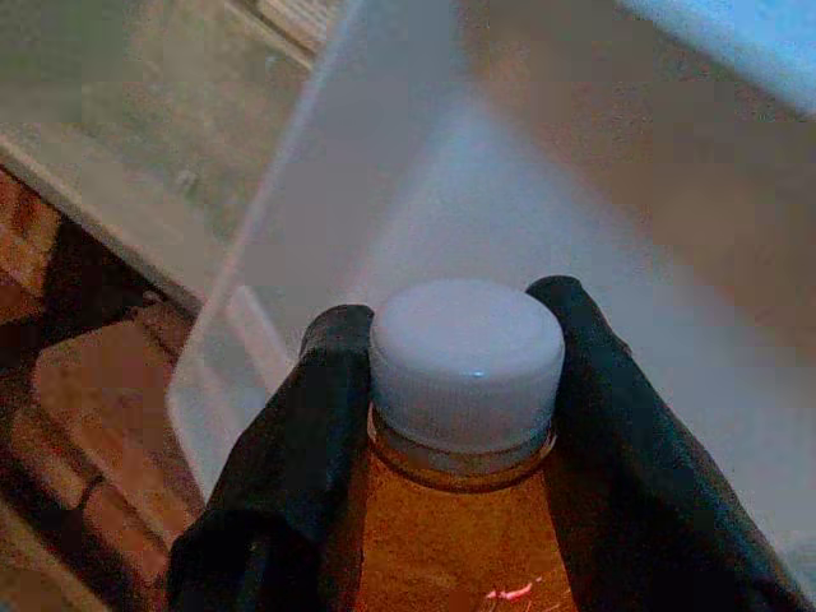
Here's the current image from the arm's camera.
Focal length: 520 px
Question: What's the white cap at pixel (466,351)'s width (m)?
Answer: My estimate is 0.026 m.

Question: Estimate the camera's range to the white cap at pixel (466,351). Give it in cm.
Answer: Somewhere near 6.8 cm.

